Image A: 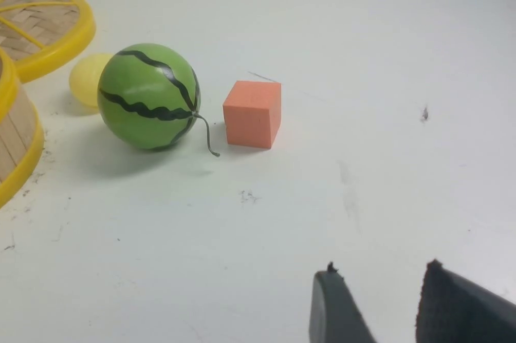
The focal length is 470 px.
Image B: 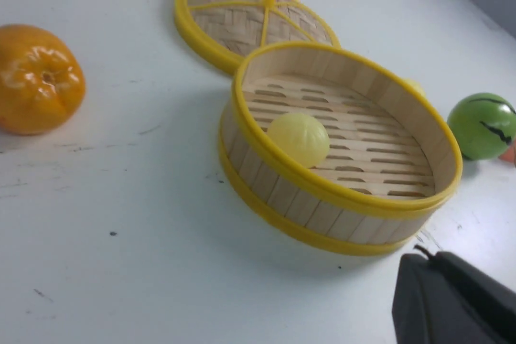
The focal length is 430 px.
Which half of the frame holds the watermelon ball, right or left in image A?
left
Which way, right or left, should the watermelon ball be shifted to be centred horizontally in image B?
left
